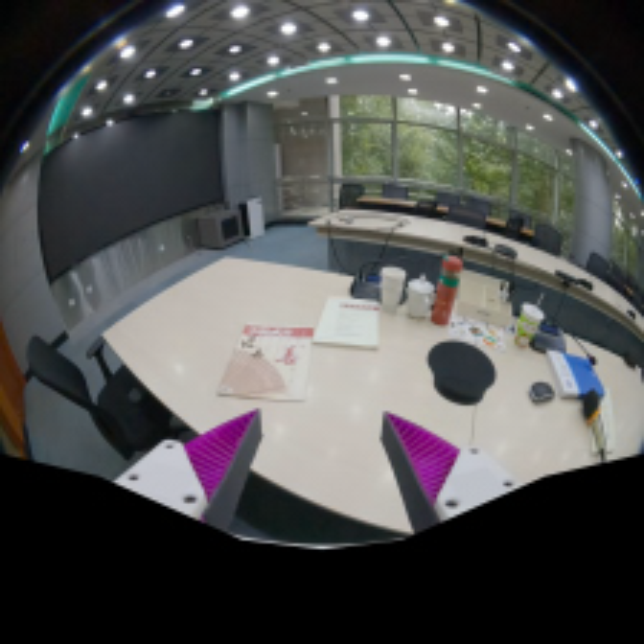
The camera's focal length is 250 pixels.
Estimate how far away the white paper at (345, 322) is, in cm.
77.2
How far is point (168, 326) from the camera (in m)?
0.799
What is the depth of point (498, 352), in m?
0.636
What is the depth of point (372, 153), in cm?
434.5
